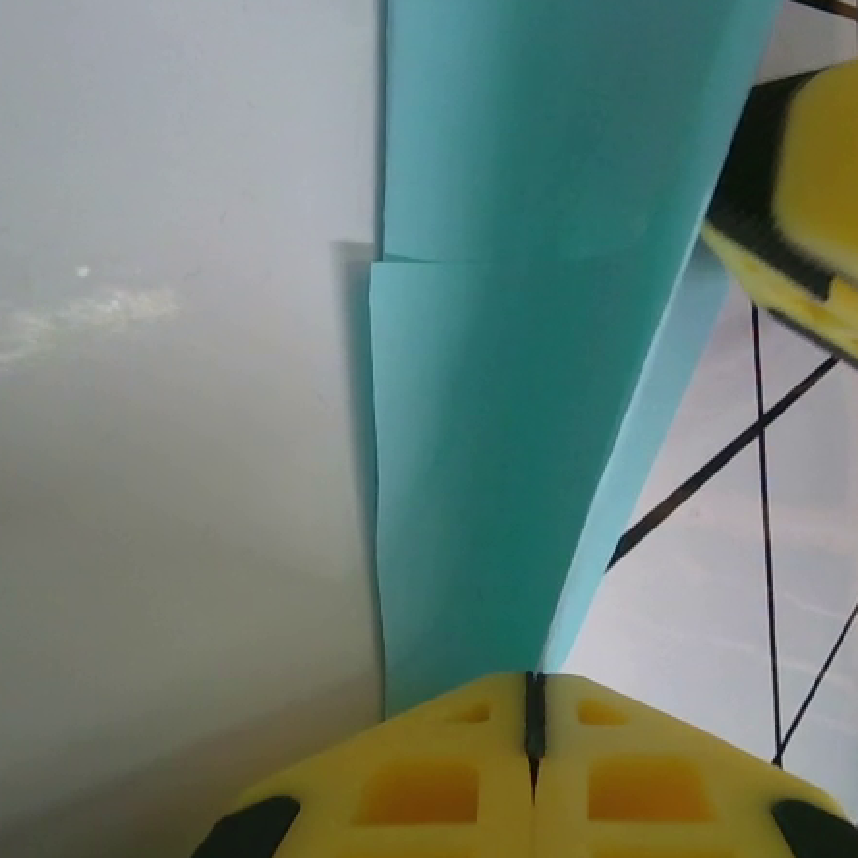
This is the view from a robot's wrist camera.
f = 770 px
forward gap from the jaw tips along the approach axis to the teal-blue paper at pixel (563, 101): 1.0 in.
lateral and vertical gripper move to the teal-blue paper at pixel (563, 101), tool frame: 0.1 in to the right, 2.7 in up.
